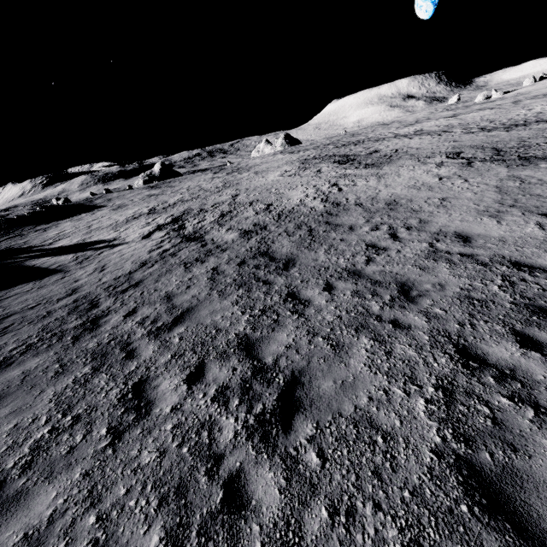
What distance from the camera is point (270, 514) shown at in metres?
2.93

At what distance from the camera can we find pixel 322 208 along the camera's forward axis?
15.8 m

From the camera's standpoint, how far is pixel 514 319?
5.19 meters

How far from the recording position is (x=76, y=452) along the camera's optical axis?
3959 millimetres

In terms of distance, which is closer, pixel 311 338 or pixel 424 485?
pixel 424 485

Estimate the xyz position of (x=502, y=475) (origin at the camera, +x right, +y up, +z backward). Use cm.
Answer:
(244, -216, -292)

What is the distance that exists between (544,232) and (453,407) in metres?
7.82

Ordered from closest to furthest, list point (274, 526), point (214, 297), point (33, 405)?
point (274, 526)
point (33, 405)
point (214, 297)

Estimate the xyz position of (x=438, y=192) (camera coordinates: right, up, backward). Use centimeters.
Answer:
(842, 411, -1393)

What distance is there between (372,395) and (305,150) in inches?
2682

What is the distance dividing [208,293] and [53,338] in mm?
4196

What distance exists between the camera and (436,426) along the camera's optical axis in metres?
3.52

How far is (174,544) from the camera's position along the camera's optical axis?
9.16 ft

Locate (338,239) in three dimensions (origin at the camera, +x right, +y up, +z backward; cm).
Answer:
(260, 136, -1103)

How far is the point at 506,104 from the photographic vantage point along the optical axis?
160ft

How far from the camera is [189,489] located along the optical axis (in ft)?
10.8

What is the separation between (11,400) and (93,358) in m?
1.43

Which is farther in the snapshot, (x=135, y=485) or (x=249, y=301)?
(x=249, y=301)

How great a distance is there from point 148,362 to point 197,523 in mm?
3443

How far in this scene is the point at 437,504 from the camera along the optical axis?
9.10ft

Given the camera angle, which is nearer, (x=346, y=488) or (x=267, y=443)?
(x=346, y=488)

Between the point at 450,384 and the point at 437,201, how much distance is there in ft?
37.0

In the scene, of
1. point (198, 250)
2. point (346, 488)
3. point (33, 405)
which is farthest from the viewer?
point (198, 250)
